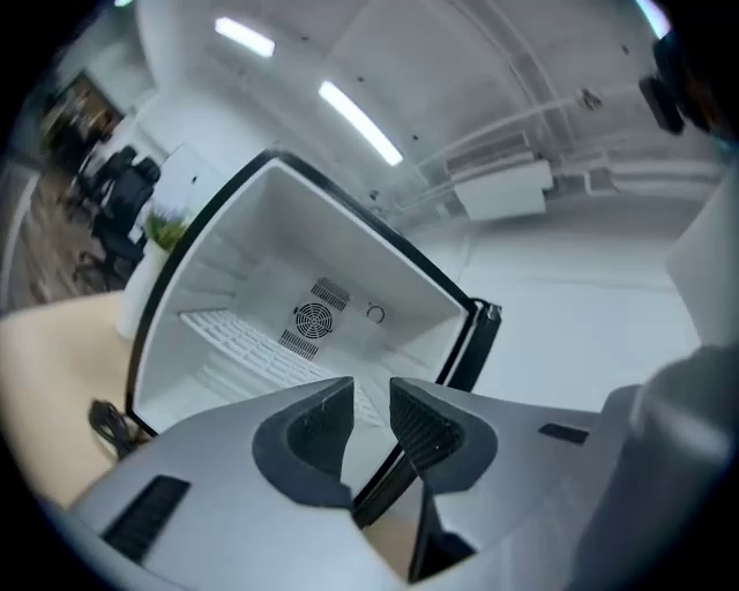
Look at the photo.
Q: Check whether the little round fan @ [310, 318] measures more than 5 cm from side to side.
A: yes
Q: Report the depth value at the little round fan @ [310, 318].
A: Around 0.376 m.
